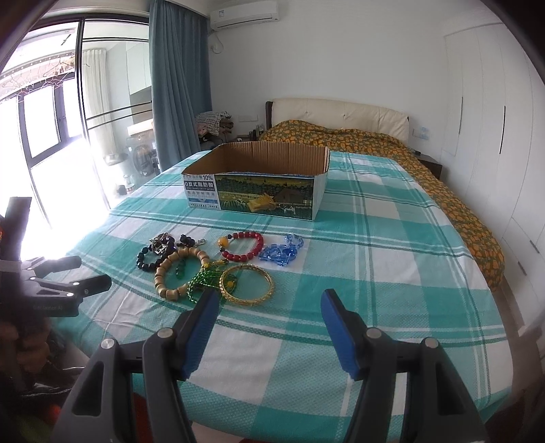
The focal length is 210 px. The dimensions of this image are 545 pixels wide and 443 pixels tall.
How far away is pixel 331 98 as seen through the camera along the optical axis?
6.634 feet

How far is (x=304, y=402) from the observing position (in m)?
0.141

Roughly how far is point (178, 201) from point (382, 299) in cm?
46.4

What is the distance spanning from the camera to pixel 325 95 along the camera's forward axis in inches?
79.38

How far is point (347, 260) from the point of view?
0.287 meters

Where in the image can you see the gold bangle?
(247,285)

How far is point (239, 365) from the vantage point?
6.89 inches

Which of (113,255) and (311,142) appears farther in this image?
(311,142)

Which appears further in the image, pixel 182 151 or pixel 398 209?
pixel 182 151

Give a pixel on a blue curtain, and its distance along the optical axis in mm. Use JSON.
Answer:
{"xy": [177, 85], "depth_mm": 1483}

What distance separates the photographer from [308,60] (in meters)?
1.796

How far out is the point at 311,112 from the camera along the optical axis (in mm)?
2052

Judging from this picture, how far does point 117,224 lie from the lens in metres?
0.409

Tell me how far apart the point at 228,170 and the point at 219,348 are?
0.498 meters

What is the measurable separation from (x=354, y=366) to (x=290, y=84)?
2.727m

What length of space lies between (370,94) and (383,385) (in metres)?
2.750

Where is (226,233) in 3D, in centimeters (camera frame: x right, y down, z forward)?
(-7.3, -0.3, 35.6)

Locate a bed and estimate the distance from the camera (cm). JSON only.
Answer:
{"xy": [375, 143], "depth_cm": 186.3}

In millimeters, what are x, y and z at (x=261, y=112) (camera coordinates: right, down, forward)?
(-87, -1566, 2339)

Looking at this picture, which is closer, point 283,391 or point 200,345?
point 200,345
